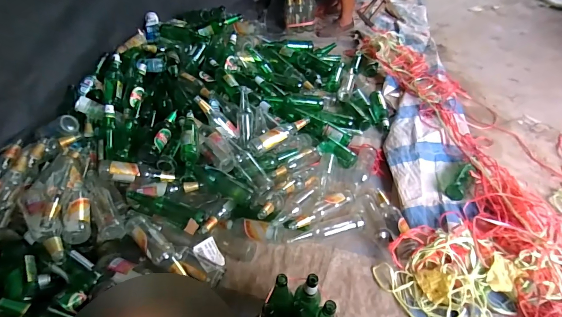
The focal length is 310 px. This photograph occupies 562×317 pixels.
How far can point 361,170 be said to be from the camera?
1265mm

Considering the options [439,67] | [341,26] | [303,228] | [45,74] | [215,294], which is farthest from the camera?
[341,26]

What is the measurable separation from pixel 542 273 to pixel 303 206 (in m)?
0.721

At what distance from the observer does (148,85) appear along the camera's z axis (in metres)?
1.334

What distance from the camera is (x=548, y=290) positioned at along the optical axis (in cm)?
88.2

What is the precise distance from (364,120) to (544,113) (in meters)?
0.921

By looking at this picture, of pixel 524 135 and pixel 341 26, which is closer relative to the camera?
pixel 524 135

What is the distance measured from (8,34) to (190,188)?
786mm

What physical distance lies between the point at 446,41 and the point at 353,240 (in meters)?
1.604

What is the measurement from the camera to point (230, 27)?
5.101 feet

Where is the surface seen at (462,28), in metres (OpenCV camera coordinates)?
(1.238, -0.884, 2.141)

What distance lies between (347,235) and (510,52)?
63.35 inches

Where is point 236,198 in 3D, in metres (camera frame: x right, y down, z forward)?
(-0.160, 0.143, 1.123)

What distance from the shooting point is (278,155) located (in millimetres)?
1185

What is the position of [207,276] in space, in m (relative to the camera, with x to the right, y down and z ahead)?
(-0.228, 0.364, 0.974)

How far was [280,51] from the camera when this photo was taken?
156.3 cm

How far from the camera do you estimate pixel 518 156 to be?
4.285ft

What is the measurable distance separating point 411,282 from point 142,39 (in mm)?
1539

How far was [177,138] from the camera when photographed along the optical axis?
1249 mm

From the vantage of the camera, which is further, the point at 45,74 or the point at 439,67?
the point at 439,67

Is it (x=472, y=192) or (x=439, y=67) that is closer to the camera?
(x=472, y=192)

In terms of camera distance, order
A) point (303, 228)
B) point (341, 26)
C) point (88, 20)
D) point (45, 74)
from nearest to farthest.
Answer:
point (303, 228)
point (45, 74)
point (88, 20)
point (341, 26)

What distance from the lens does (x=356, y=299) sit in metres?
0.924
